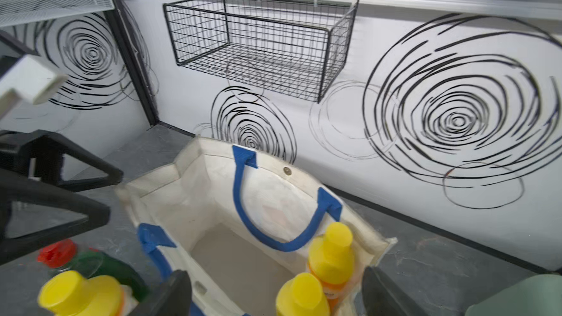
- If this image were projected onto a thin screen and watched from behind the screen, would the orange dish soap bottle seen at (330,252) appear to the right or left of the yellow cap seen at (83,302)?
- left
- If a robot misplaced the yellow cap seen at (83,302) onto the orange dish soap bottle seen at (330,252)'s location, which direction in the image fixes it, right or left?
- left
